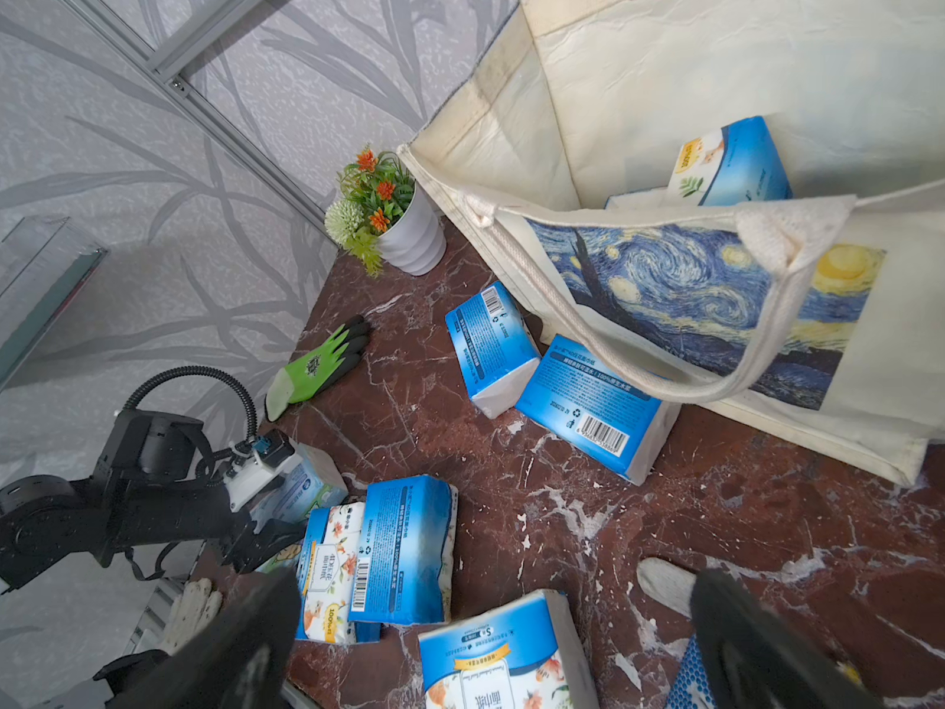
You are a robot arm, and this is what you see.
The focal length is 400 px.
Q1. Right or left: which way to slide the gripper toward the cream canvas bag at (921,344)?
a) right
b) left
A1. a)

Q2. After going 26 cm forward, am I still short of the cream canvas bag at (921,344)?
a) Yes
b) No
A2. b)

